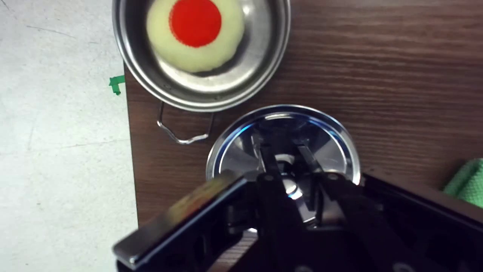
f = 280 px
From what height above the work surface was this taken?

Approx. 19.2 centimetres.

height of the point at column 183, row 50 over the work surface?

Approx. 2.6 centimetres.

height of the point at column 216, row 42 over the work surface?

Approx. 2.4 centimetres.

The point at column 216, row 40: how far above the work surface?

Approx. 2.4 centimetres.

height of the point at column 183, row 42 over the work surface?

Approx. 2.8 centimetres.

